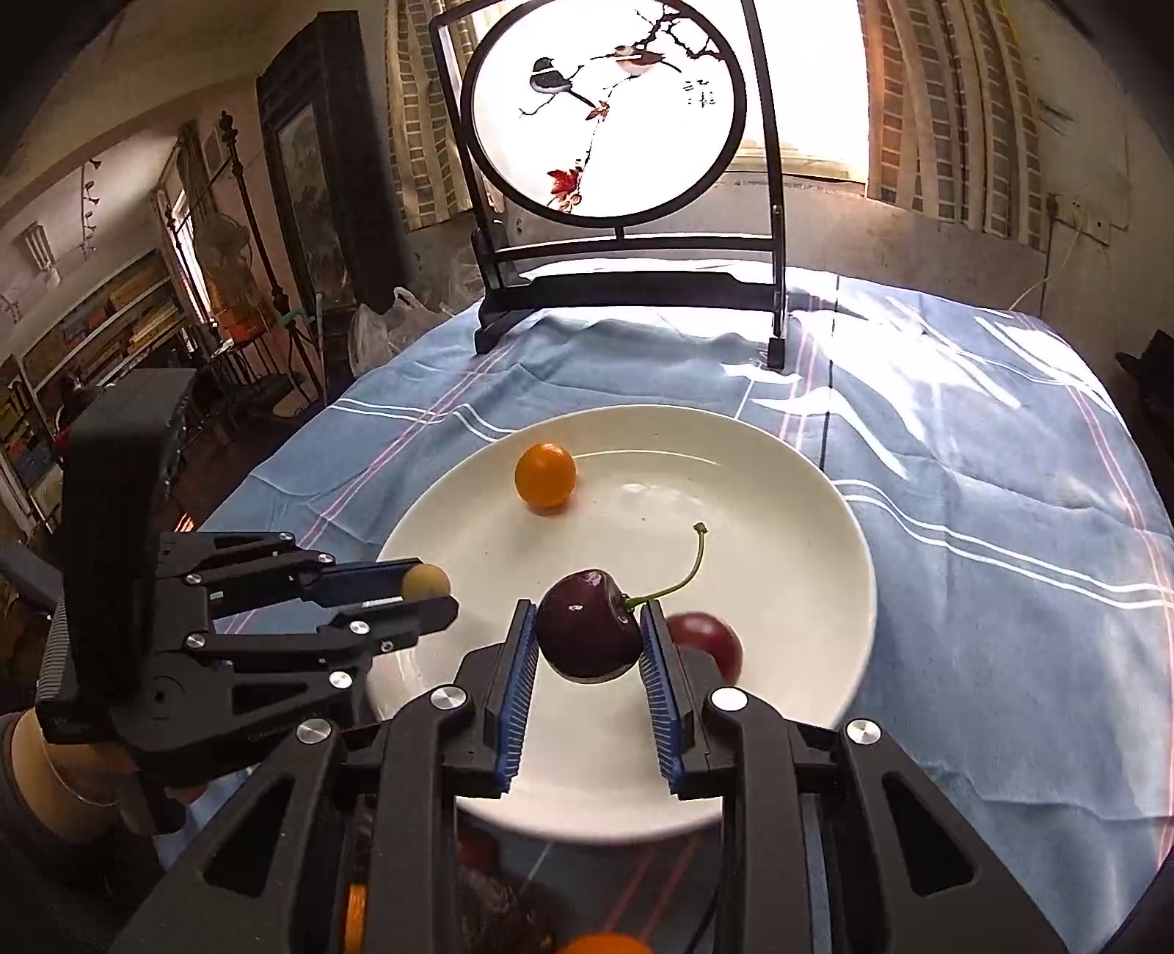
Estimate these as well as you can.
Using a camera frame where z increases straight out from the lens, is the z value of the dark cherry at (590, 624) larger than that of the small orange fruit at (546, 475)?
A) yes
B) no
B
If the true camera distance of the small orange fruit at (546, 475) were mistakenly recorded as the distance of the dark cherry at (590, 624), would the recorded value for the dark cherry at (590, 624) be too low or too high?
A) too low
B) too high
B
Sweeping the black-framed round bird screen closer to the small yellow-green fruit at (427, 580): fingers go on which side of the black-framed round bird screen, right or left, in the camera view?
A) right
B) left
A
If the image were mirrored left-to-right, which side would the black-framed round bird screen be on relative to the small yellow-green fruit at (427, 580), left or right?
A) left
B) right
A
A card covers exactly one half of the image, left or right. Which half must it be if the part of the white plate at (795, 649) is hidden?
A) right
B) left
A
